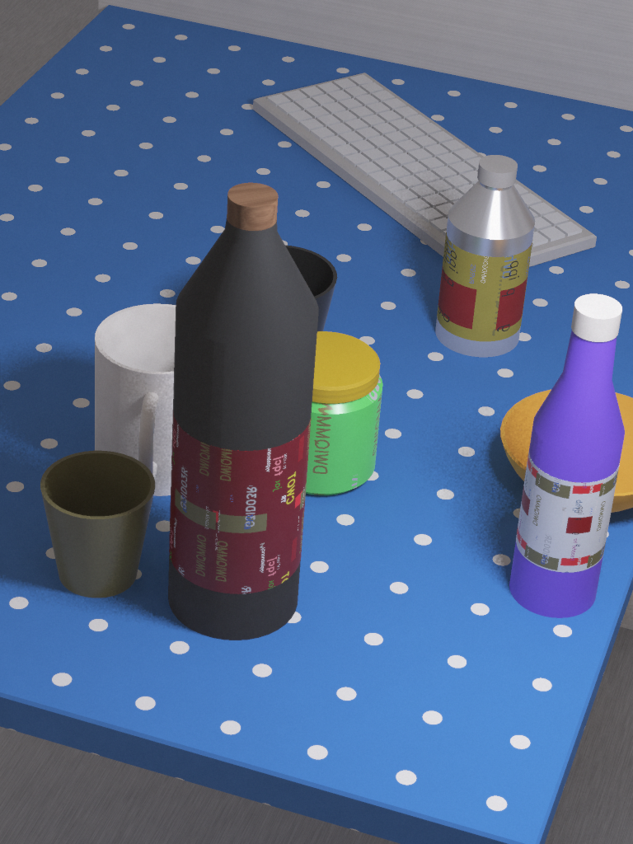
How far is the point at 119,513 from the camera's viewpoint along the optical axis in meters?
1.449

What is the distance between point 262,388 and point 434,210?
0.609 m

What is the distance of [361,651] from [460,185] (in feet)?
2.052

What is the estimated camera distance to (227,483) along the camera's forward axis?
132.4cm

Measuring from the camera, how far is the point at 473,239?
5.378 feet

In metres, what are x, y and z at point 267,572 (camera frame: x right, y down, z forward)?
(-0.032, 0.098, 1.372)

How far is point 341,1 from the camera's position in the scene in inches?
83.30

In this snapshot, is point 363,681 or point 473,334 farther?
point 473,334

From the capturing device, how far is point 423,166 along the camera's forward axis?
191.9 centimetres

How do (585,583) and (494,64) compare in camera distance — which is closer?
(585,583)

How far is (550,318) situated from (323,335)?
291 millimetres

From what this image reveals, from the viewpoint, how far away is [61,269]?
1.769 meters

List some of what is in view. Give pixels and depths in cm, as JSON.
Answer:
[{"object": "bottle", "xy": [241, 428], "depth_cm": 129.9}, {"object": "cup", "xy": [97, 541], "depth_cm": 138.7}]

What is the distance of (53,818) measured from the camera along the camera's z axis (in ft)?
6.977

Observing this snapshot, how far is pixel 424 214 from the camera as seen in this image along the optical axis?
184.7cm

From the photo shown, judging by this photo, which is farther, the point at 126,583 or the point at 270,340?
the point at 126,583

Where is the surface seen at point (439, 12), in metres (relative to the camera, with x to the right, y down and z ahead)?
(0.122, -0.404, 2.087)

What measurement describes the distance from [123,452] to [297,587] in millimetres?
177
